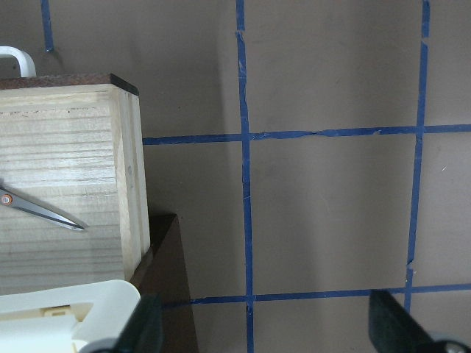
**Alignment to the scissors, two components please: lateral and vertical.**
0.241 meters left, 0.013 meters up.

**How far ahead of your fingertips is the scissors, counting only the way the gripper faces?**
0.186 meters.

